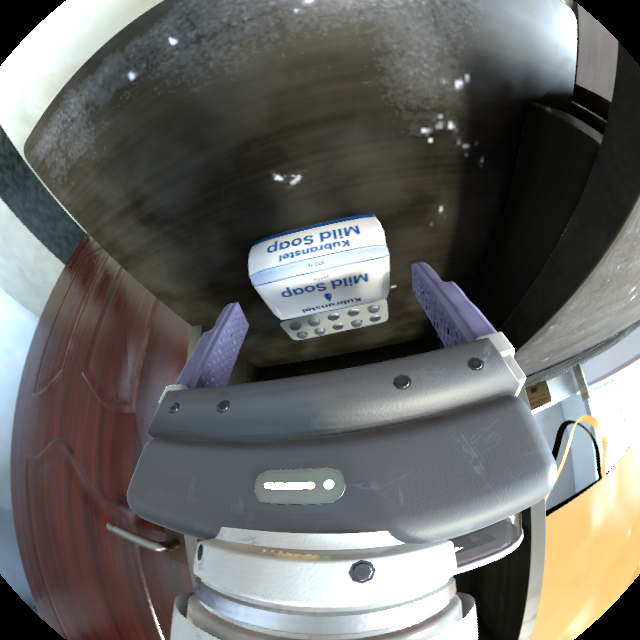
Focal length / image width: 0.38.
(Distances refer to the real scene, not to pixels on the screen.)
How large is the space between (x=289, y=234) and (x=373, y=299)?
0.079m

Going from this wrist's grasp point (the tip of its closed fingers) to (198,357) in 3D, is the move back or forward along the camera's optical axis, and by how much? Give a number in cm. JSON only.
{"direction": "back", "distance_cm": 4.1}

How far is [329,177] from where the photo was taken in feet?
0.423

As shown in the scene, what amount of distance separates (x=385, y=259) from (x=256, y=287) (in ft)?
0.283

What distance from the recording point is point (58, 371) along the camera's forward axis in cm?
35.9

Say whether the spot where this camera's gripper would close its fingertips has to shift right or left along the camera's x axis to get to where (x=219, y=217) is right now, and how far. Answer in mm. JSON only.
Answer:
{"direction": "left", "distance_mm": 69}

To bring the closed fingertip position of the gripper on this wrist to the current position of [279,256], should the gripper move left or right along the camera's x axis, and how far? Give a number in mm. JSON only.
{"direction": "left", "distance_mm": 28}

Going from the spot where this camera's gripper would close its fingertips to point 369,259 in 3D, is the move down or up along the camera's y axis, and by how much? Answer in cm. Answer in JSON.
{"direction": "up", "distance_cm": 2.2}

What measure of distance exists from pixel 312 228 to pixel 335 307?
0.064 meters

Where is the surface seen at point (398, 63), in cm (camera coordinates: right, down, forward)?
(3.8, -12.4, 6.8)

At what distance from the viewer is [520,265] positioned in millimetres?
143

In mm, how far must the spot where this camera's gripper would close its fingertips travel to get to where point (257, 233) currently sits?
65

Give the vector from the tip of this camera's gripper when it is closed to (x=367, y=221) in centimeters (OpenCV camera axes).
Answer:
(2.8, -4.9, -0.2)

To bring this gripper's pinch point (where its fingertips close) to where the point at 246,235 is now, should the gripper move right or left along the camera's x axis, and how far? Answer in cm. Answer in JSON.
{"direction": "left", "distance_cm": 5.4}

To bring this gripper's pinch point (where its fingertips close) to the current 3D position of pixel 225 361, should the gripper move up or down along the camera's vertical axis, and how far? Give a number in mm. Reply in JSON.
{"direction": "down", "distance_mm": 37}

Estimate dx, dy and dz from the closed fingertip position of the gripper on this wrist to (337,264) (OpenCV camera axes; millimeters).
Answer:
(8, -19, -4)

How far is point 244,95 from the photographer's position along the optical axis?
0.080m

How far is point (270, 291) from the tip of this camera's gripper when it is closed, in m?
0.039

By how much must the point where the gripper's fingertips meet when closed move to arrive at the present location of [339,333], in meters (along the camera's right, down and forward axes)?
(0.021, 0.032, 0.149)

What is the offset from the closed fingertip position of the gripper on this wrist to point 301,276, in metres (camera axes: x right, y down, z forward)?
(-0.015, -0.013, 0.003)
